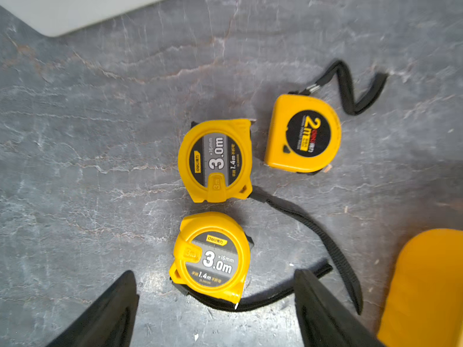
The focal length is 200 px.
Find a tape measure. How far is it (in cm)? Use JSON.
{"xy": [210, 265], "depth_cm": 15.0}
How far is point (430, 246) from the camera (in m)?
0.16
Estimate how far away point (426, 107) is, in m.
0.18
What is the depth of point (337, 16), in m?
0.18
